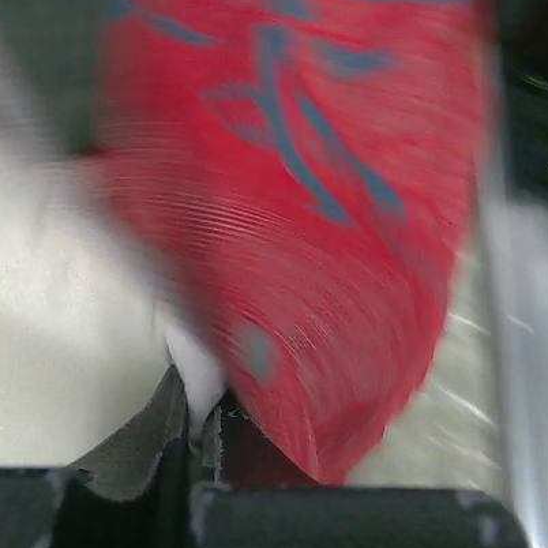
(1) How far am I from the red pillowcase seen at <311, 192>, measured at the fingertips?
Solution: 0.180 metres
